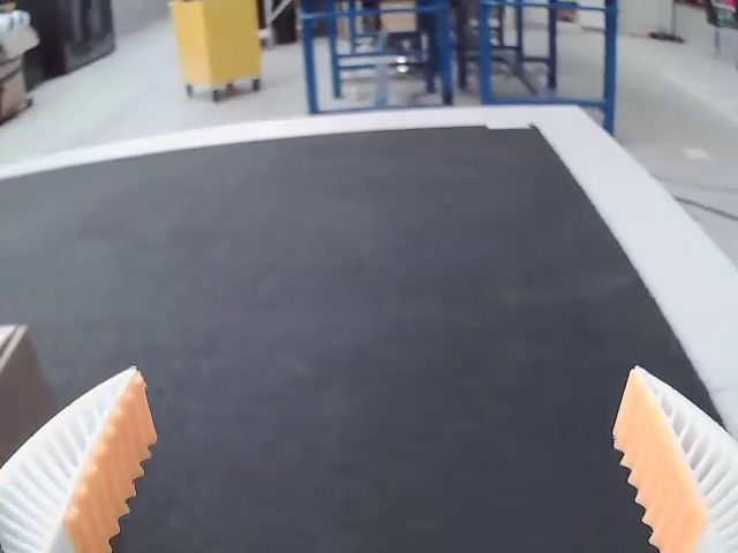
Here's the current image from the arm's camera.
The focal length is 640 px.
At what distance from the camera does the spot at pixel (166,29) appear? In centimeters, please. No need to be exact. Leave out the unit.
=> 671
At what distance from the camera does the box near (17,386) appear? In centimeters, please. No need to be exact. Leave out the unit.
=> 33
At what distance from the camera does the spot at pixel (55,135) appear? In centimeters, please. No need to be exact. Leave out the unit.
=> 382
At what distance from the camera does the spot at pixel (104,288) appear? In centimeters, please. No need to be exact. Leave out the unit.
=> 57
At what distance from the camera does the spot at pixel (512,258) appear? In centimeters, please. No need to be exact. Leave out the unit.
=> 57
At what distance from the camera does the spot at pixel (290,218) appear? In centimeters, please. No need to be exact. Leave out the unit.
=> 68
